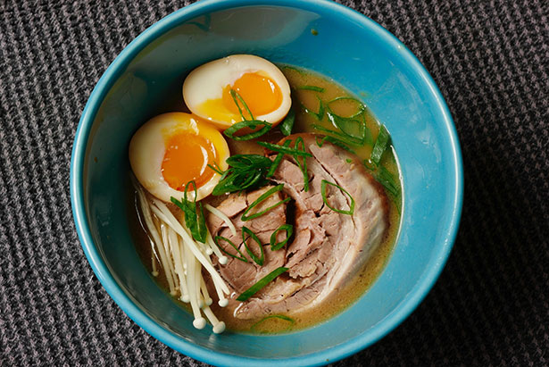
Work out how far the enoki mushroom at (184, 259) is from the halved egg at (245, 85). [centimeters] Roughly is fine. 9 cm.
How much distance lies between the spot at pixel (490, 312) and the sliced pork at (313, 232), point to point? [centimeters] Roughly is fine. 10 cm.
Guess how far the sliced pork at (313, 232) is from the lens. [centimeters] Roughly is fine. 46 cm.
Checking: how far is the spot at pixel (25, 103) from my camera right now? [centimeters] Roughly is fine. 47 cm.
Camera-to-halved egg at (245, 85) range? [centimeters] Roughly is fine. 45 cm.
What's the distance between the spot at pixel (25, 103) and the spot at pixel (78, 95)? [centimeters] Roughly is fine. 3 cm.
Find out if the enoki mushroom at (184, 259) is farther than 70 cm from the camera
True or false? False.
